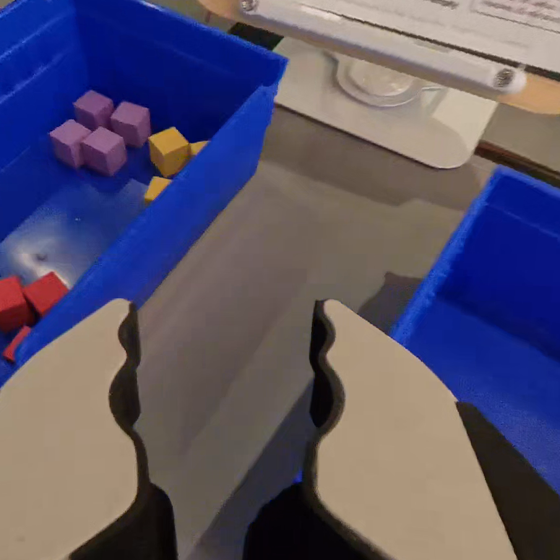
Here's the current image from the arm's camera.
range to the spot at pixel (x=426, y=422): 89 millimeters
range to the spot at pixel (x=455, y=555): 65 millimeters
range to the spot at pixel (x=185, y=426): 318 millimeters
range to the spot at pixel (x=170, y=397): 328 millimeters
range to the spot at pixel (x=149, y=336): 354 millimeters
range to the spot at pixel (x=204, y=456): 308 millimeters
